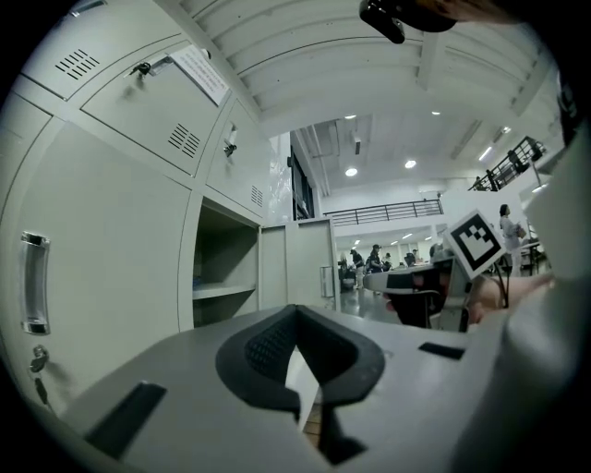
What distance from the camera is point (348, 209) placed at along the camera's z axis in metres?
6.355

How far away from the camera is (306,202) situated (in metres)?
5.108

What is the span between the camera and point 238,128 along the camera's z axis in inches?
15.77

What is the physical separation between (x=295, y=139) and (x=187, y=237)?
4.507 m

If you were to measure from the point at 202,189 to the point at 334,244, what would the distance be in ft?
1.229

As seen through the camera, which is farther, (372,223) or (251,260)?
(372,223)

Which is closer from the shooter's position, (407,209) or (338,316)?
(338,316)

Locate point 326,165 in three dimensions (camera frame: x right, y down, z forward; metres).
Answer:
(1.359, -2.916, 5.378)

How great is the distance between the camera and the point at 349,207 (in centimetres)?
633.2

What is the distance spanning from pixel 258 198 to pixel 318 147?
188.92 inches

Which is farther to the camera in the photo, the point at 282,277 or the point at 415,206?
the point at 415,206

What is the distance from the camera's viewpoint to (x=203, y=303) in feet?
1.905

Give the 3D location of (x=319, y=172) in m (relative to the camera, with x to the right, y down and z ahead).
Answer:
(1.079, -2.715, 5.607)

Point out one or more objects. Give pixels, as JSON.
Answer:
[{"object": "handle", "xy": [34, 282]}]

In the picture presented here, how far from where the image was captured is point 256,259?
0.522 m

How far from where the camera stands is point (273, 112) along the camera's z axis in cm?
121.0

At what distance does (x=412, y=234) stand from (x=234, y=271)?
686.6 cm

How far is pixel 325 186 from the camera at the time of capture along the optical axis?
6.508 meters
